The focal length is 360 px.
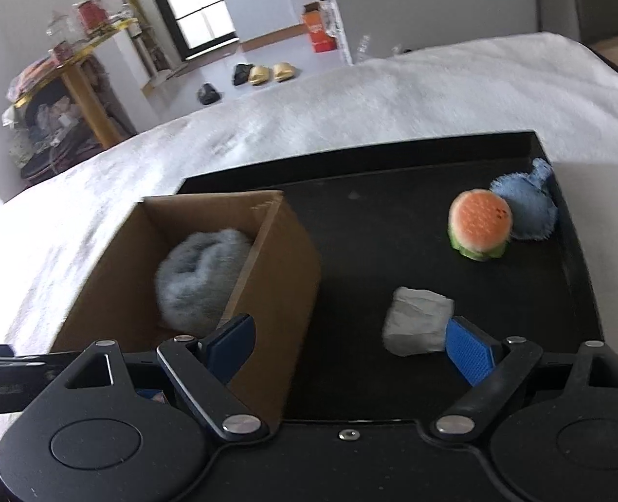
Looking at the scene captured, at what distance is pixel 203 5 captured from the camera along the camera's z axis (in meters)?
2.439

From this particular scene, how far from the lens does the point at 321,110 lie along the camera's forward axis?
49.8cm

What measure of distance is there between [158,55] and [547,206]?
10.747 ft

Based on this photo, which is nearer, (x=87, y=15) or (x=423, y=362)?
(x=423, y=362)

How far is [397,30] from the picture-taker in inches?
48.79

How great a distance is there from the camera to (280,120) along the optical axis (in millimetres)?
517

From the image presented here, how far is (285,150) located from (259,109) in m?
0.156

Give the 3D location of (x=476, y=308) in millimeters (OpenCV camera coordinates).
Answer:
(114, 41, 228)

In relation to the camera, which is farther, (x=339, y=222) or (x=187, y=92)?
(x=187, y=92)

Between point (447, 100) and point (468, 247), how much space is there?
0.269 metres

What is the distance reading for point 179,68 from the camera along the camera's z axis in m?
2.705

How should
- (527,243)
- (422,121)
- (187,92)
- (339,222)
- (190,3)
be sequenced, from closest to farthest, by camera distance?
(527,243)
(339,222)
(422,121)
(187,92)
(190,3)

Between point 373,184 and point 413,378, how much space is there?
0.633ft

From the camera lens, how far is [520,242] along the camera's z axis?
9.71 inches

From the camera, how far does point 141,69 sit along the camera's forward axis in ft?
8.133

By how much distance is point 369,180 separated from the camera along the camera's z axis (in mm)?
345

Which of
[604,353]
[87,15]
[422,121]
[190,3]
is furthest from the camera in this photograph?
[190,3]

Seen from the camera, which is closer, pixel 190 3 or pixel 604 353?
pixel 604 353

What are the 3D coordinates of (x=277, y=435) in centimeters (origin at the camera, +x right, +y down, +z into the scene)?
(-0.6, 3.2, 5.7)

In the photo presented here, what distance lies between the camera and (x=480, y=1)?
109.9 cm

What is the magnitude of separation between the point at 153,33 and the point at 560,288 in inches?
132.27

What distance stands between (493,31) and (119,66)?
5.702 ft

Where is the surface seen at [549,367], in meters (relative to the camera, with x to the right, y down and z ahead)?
(0.058, 0.030, 0.072)
